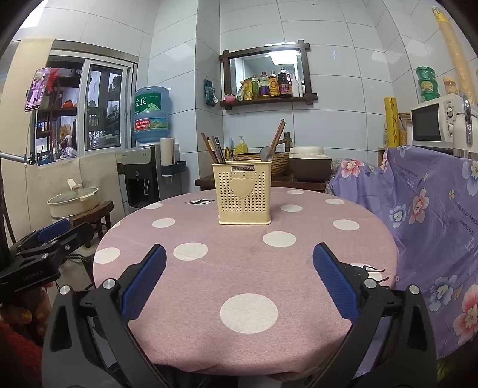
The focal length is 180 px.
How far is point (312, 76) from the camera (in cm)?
113.7
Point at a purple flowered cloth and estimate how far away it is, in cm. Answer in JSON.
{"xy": [395, 189], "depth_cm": 75.5}
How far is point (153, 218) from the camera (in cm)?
52.0
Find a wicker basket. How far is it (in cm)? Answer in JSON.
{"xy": [279, 167], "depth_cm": 106.9}
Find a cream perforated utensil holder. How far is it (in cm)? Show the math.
Location: (243, 184)
Opposite edges: (241, 161), (241, 224)
Span in the image = 224 - 161 = 63 px
Real span ≈ 15.8 cm
Depth = focal length × real span / span in the image = 180 × 15.8 / 63 = 45.1 cm
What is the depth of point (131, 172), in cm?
108.4
